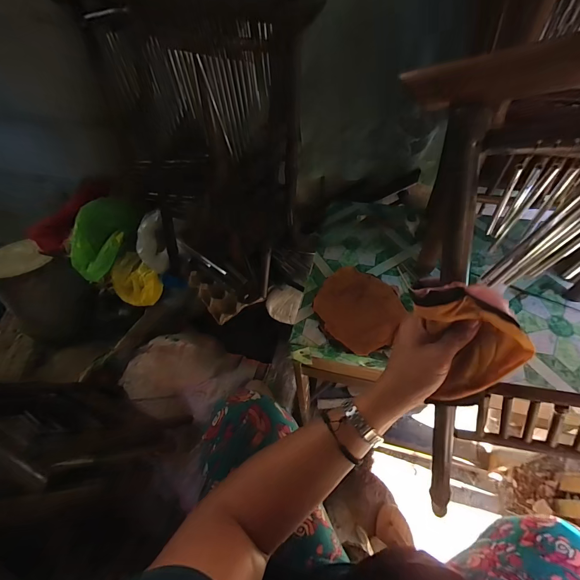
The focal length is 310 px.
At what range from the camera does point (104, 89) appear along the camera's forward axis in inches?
25.33

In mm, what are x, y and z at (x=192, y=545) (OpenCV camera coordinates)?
(-87, 230, 281)

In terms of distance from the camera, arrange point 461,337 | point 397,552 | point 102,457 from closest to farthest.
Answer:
point 461,337 < point 397,552 < point 102,457

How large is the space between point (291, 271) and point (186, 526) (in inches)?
23.20

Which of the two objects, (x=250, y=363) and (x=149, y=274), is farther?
(x=250, y=363)

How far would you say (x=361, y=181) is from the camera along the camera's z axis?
2.548 ft

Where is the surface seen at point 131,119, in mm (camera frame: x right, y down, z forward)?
(-340, -365, 670)

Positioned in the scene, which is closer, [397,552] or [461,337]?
[461,337]

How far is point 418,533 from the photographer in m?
0.81

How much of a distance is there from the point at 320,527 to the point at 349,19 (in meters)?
0.81

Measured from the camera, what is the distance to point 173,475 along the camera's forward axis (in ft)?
2.94

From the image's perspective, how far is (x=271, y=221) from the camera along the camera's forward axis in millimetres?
743

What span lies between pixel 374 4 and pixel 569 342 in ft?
2.11

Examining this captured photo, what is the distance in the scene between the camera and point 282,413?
1.524 ft

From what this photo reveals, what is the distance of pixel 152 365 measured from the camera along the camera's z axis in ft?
3.21

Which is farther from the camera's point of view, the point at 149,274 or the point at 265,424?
the point at 149,274

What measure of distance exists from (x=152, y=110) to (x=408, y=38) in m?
0.50

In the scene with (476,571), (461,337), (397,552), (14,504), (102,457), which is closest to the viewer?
(461,337)

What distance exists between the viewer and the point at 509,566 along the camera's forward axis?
438 millimetres

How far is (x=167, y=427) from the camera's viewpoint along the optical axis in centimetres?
85.2

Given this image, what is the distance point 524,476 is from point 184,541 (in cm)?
98.2

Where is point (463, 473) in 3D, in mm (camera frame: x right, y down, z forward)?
(499, 529, 900)

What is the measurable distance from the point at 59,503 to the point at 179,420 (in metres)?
0.29
